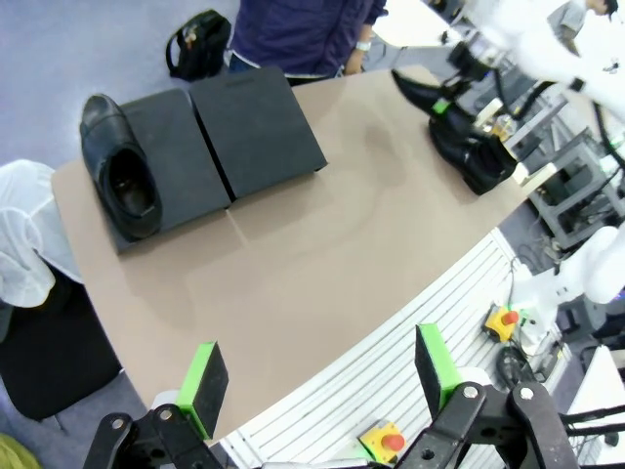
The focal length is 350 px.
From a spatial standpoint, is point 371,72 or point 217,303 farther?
point 371,72

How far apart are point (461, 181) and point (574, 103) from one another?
1.52 m

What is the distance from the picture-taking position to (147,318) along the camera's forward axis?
54.2 cm

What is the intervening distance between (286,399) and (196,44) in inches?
72.21

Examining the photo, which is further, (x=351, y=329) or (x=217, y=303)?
(x=351, y=329)

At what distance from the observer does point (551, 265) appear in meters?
2.31

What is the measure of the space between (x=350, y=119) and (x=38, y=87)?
2050mm

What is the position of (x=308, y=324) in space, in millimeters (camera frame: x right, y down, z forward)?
(-14, 152, 634)

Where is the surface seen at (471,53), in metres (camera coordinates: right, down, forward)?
(0.325, -0.393, 0.621)

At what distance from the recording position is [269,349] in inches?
23.33

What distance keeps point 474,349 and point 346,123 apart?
2.309ft

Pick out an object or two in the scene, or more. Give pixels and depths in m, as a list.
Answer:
- black bag (199, 44): 1.688 m
- stand (259, 128): 0.659 m

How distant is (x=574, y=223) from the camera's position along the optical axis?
2329mm

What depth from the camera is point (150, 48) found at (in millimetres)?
1964

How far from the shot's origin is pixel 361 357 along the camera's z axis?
788 millimetres

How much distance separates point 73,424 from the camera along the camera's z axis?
3.443 ft

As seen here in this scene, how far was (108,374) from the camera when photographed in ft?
2.94

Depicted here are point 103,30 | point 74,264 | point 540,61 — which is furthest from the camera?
point 103,30
